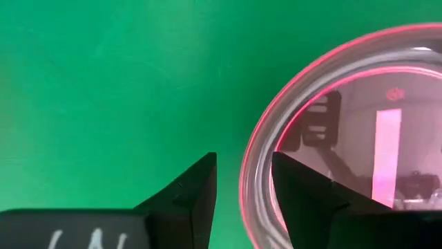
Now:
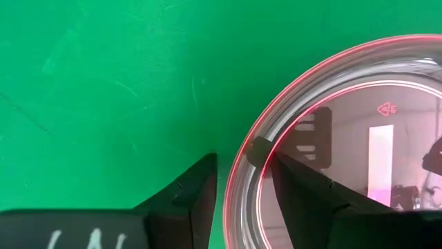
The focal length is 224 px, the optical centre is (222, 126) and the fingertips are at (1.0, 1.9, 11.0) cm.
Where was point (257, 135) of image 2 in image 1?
[269, 118]
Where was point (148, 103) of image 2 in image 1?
[179, 84]
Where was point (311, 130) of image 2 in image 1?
[322, 111]
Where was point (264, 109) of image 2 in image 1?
[276, 94]
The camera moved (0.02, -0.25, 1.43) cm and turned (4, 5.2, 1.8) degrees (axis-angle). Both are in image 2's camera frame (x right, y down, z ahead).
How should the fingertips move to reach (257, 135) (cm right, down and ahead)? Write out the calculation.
Match in image 1: (269, 118)
Lens distortion: small
Corrected for the turn = (269, 118) rotated by (-4, -5.2, -1.8) degrees = (248, 133)
Shift in x = 248 - 257 = -9 px, too small to triangulate
Estimated depth ≈ 10.7 cm
Right of the camera = (x - centre x) · depth / focal length = (257 - 222) · 10.7 / 224 = 1.7 cm
Down from the camera = (y - centre y) · depth / focal length = (135 - 126) · 10.7 / 224 = 0.4 cm
Offset = (right, down, depth) - fingertips = (1.7, 0.4, 10.7) - (1.0, 1.9, 11.0) = (0.7, -1.5, -0.3) cm
Would the fingertips close on that exact spot? maybe
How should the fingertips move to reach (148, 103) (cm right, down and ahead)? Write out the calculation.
Match in image 1: (179, 84)
Lens distortion: small
Corrected for the turn = (179, 84) rotated by (-4, -5.2, -1.8) degrees = (157, 101)
Shift in x = 157 - 148 = 9 px, too small to triangulate
Estimated depth ≈ 10.2 cm
Right of the camera = (x - centre x) · depth / focal length = (148 - 222) · 10.2 / 224 = -3.4 cm
Down from the camera = (y - centre y) · depth / focal length = (103 - 126) · 10.2 / 224 = -1.0 cm
Offset = (right, down, depth) - fingertips = (-3.4, -1.0, 10.2) - (1.0, 1.9, 11.0) = (-4.4, -2.9, -0.8) cm
Would the fingertips close on that exact spot? no
